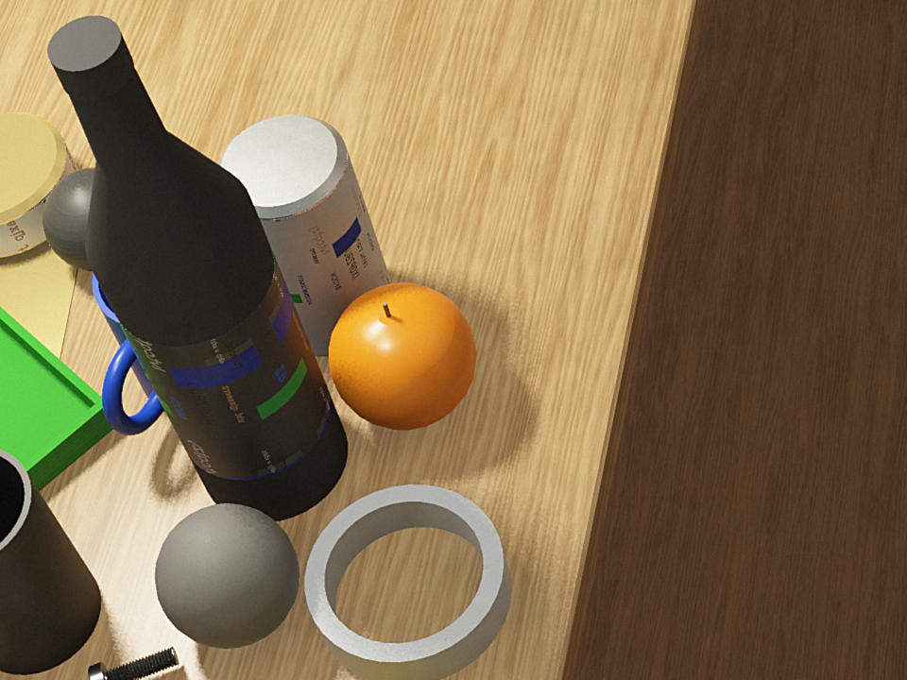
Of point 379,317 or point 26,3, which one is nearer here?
point 379,317

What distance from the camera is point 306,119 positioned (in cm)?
101.2

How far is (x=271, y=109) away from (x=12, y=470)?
32.2cm

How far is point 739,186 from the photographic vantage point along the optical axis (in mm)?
2088

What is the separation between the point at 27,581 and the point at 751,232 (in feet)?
4.039

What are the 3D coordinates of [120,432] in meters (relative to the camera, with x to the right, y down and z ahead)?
(-0.166, 0.046, 1.028)

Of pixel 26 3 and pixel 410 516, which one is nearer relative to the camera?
pixel 410 516

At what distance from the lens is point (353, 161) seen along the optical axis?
1157mm

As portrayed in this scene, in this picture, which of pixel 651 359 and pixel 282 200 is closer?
pixel 282 200

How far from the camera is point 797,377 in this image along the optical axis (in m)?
1.939

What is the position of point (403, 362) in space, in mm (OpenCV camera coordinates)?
(-24, 11, 990)

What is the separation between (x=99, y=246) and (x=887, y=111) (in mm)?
1382

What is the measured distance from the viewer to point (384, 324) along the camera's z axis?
39.25 inches

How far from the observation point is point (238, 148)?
1008 mm

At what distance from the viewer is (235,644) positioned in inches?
37.58

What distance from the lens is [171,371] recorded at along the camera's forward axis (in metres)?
0.924

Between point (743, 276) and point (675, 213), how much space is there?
10.7 cm
